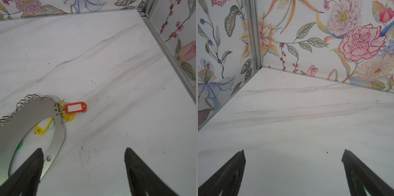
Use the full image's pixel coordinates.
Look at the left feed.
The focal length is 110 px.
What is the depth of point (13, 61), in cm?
30.8
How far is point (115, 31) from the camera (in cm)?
36.3
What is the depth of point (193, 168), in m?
0.193
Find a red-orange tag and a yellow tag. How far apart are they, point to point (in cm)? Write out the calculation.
Red-orange tag: at (75, 107), depth ≈ 24.4 cm
Yellow tag: at (43, 127), depth ≈ 22.8 cm
Difference across the image ≈ 7.7 cm
Depth difference = 24.4 − 22.8 = 1.6 cm
Distance = √(difference across the image² + depth difference²) = √(7.7² + 1.6²) = 7.9 cm
